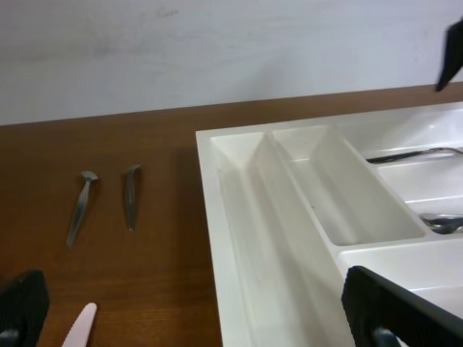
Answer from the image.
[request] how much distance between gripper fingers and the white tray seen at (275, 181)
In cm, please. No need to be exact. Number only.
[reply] 29
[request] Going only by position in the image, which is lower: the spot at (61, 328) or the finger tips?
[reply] the spot at (61, 328)
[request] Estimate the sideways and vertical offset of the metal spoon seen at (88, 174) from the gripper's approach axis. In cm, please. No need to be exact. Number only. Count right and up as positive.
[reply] (-15, -12)
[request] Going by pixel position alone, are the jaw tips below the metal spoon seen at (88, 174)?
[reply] yes
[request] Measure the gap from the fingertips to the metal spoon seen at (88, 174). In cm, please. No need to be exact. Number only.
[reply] 38
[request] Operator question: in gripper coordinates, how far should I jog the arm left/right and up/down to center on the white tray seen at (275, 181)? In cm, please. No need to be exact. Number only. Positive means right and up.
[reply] (9, -10)
